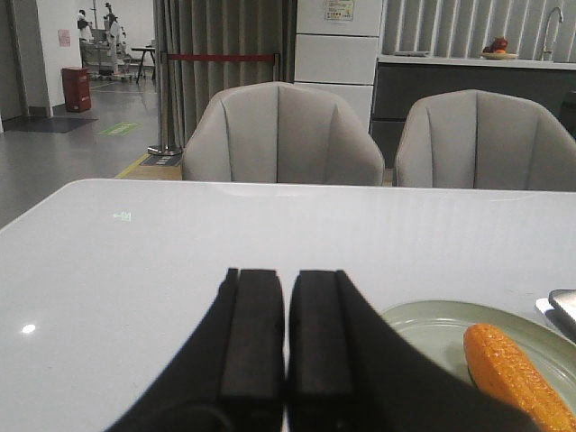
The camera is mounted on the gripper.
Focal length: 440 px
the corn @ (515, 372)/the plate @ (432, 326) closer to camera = corn
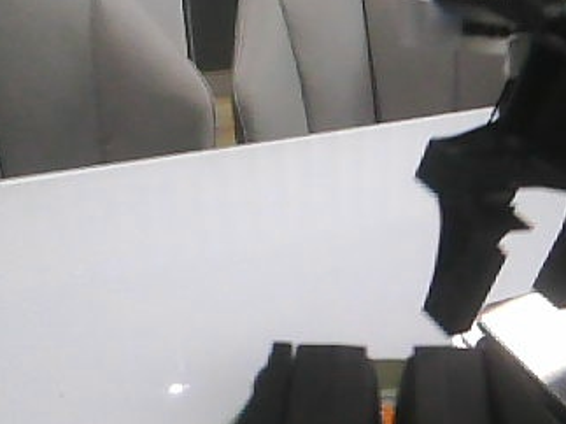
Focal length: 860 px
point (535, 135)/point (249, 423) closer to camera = point (249, 423)
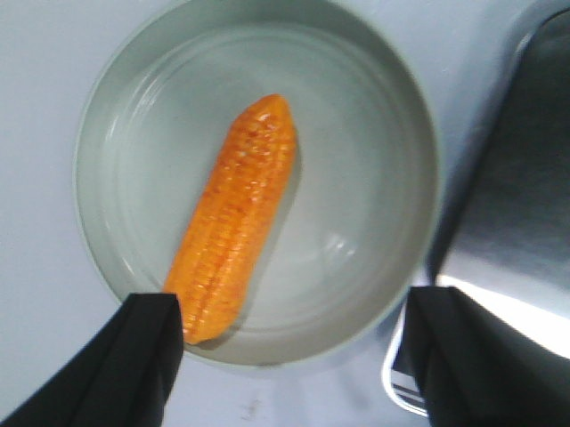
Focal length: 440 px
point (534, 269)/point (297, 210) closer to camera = point (534, 269)
